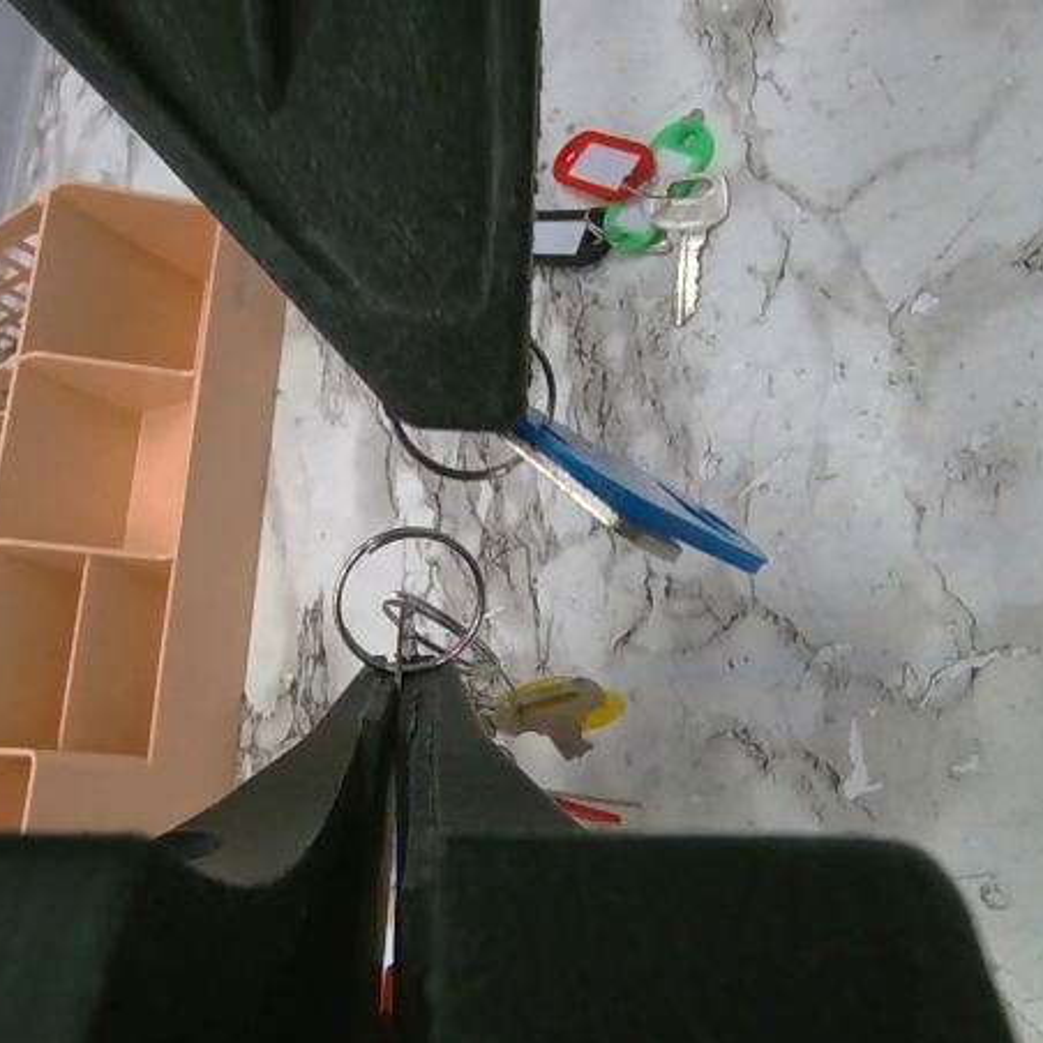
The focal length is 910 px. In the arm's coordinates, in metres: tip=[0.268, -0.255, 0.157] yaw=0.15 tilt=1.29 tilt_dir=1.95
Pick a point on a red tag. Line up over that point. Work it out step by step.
Red tag: at (598, 162)
Spot straight below the gripper: (729, 757)
Gap right in the image ≈ -0.019 m
Gap up in the image ≈ 0.211 m
Image right, in the arm's axes = (cos(yaw), sin(yaw)) = (cos(0.15), sin(0.15)) = (0.989, 0.149)
Image up, in the arm's axes = (-sin(yaw), cos(yaw)) = (-0.149, 0.989)
Move = gap right × image right + gap up × image up = -0.019 × (0.989, 0.149) + 0.211 × (-0.149, 0.989) = (-0.050, 0.206) m
Target = tip + move = (0.268, -0.255) + (-0.050, 0.206) = (0.218, -0.049) m
Length of the move = √((-0.050)² + 0.206²) = 0.212 m
Already lined up (within 0.02 m)? 0.212 ≥ 0.02, so no
